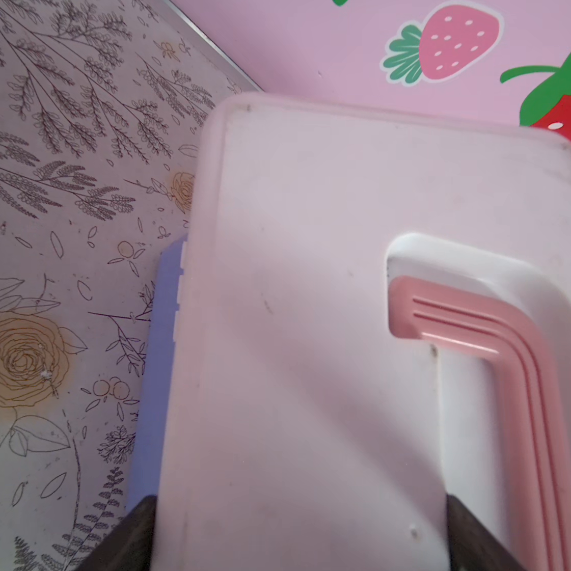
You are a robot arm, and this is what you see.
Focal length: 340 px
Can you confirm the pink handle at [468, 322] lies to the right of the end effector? yes
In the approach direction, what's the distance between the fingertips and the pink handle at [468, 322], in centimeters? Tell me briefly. About 3.2 centimeters.
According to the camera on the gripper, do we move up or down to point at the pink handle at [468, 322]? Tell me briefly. Up.
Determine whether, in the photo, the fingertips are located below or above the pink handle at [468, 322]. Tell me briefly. In the photo, the fingertips are below the pink handle at [468, 322].
